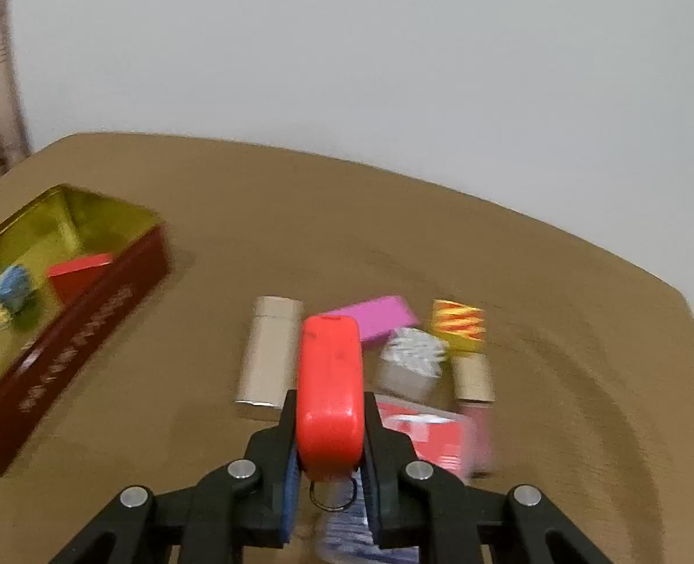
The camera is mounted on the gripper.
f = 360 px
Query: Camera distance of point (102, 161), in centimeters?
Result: around 43.1 cm
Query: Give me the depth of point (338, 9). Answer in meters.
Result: around 0.346 m
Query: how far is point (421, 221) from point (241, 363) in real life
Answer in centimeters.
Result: around 24.4 cm
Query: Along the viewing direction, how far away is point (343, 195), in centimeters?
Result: around 39.3 cm
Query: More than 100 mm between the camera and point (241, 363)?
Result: yes
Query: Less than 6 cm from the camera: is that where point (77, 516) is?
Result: no
